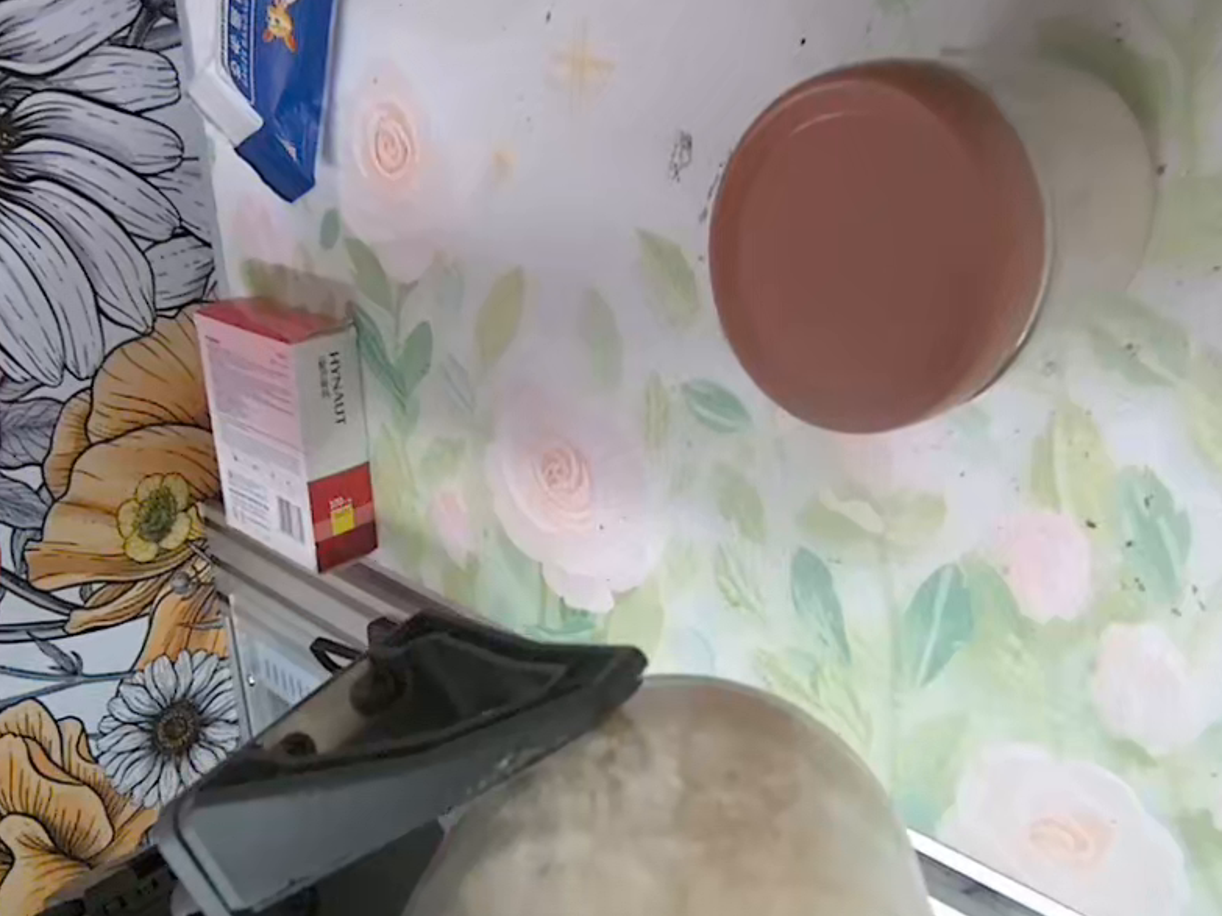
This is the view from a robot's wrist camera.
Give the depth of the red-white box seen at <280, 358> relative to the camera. 567mm
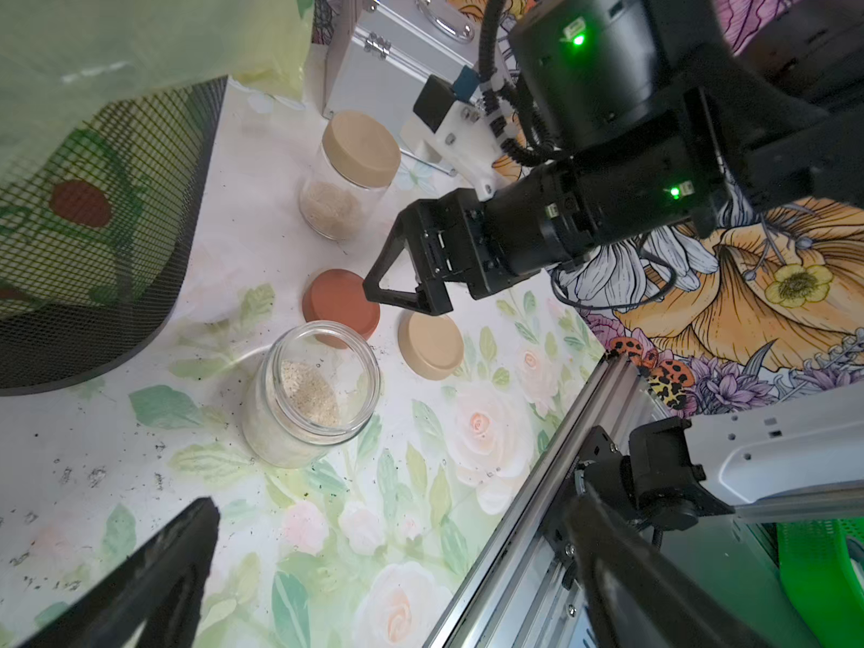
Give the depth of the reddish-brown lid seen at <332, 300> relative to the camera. 373mm
